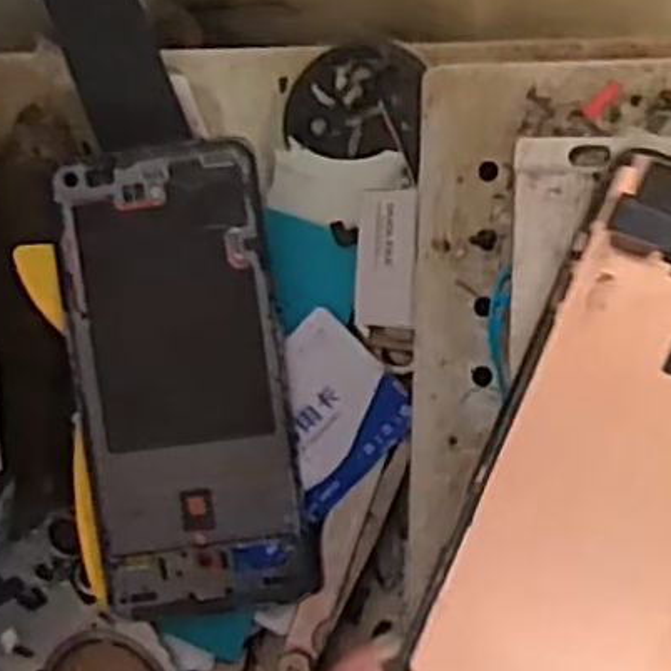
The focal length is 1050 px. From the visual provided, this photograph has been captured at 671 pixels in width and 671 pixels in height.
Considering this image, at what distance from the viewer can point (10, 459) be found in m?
0.394

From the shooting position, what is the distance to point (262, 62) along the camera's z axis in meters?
0.398

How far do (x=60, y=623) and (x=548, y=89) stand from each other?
0.854 ft

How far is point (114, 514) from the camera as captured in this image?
372 mm

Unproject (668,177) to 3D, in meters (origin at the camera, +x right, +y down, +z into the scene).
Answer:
(0.076, -0.036, 0.237)

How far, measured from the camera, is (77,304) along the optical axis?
372 mm

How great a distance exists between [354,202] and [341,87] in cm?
4.4

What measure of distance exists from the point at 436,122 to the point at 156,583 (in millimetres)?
189

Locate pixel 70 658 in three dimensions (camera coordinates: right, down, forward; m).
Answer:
(-0.100, 0.122, 0.397)

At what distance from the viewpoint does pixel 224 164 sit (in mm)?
366

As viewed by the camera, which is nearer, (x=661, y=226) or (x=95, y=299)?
(x=661, y=226)

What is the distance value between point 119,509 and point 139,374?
0.049m

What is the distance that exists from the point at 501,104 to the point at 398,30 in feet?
0.717

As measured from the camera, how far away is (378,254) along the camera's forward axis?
0.365 meters

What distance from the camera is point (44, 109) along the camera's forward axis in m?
0.392

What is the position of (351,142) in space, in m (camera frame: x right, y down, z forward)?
(0.006, -0.071, 0.387)

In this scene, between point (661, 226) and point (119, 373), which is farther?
point (119, 373)

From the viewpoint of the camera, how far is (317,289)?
371 mm

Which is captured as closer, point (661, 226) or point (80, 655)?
point (661, 226)

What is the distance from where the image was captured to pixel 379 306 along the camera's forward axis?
0.371 m

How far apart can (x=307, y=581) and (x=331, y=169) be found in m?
0.148
